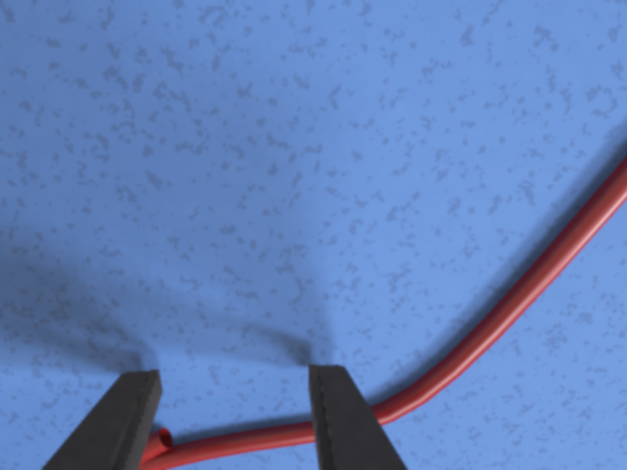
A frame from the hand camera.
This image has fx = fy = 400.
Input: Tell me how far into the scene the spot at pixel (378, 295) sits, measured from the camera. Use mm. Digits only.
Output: 97
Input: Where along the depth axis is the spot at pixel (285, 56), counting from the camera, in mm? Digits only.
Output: 75
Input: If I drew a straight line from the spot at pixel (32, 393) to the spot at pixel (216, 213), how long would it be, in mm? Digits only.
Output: 69
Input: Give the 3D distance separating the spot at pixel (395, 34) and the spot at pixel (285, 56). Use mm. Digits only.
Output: 21
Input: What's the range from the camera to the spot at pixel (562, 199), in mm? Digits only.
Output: 94
